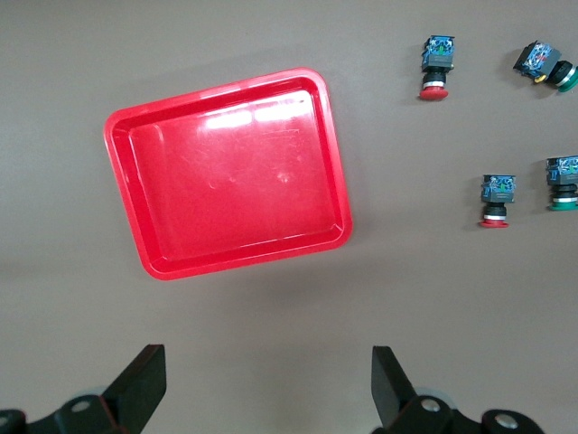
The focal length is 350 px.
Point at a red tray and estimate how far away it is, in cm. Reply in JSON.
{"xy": [225, 172], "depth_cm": 53.8}
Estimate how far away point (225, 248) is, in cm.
56.3
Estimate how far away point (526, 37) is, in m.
0.49
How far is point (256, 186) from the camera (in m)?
0.54
